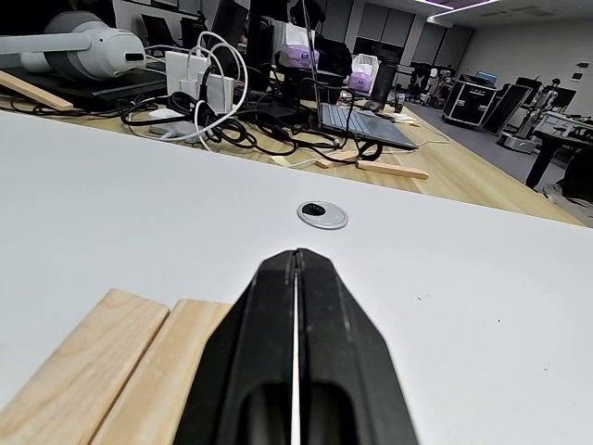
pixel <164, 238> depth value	23.3 cm
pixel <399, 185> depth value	47.3 cm
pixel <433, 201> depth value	41.6 cm
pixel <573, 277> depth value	31.3 cm
